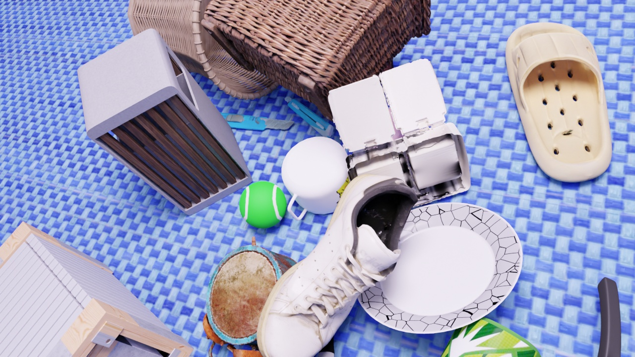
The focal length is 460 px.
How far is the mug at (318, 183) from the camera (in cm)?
62.0
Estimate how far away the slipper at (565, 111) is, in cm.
57.9
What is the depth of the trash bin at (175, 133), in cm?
63.1
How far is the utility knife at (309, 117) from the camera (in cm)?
71.5
